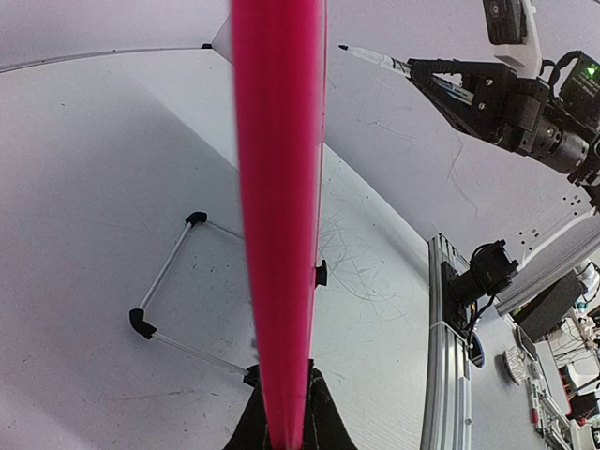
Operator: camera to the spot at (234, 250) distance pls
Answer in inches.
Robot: Depth: 13.4 in.
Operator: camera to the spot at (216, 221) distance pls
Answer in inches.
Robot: Depth: 13.8 in.
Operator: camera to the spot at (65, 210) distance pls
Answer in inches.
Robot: Depth: 9.3 in.
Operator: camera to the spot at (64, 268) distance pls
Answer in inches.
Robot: Depth: 8.2 in.
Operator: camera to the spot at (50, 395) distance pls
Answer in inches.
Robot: Depth: 5.8 in.
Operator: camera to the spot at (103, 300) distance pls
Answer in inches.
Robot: Depth: 8.5 in.
